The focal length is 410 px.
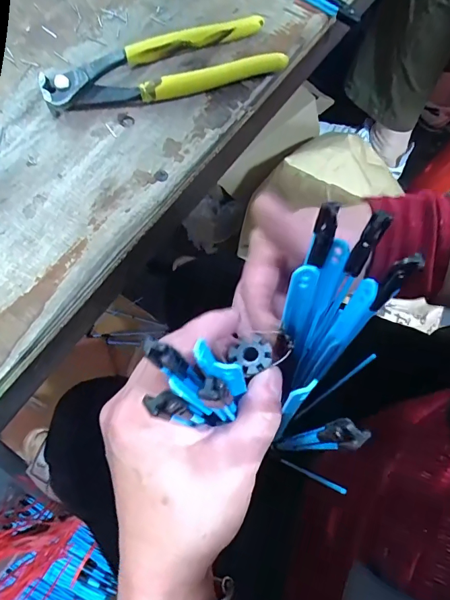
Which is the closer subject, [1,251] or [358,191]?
[1,251]

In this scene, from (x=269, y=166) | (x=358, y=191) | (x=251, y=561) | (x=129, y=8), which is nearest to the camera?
(x=251, y=561)

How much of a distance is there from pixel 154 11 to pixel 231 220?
1.890 feet

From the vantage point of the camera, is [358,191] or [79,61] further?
[358,191]

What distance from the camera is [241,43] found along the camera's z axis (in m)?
0.304

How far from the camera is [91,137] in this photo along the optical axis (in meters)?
0.273

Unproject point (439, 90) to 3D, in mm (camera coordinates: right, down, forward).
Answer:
(488, -476, 931)

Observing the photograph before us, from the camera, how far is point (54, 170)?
0.262m

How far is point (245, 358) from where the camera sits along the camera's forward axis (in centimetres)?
20.3

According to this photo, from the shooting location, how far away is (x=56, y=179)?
26.0 centimetres

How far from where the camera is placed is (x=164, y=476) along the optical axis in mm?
167

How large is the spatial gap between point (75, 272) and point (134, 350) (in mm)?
839

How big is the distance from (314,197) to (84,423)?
0.464 metres

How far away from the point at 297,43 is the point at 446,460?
0.303 meters

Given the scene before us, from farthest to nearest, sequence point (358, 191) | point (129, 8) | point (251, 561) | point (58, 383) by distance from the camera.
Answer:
point (58, 383)
point (358, 191)
point (129, 8)
point (251, 561)

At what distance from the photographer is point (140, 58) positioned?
0.943 ft

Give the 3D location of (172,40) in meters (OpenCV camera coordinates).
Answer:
(-0.037, -0.183, 0.289)

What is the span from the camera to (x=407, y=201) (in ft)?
0.861

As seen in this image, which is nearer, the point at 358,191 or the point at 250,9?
the point at 250,9

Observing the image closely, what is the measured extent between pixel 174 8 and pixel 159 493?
0.345m

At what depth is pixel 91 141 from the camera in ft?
0.889

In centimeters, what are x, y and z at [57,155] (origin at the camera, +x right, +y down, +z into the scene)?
(-10.9, -9.4, 26.6)

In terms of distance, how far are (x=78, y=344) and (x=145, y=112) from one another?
825 millimetres
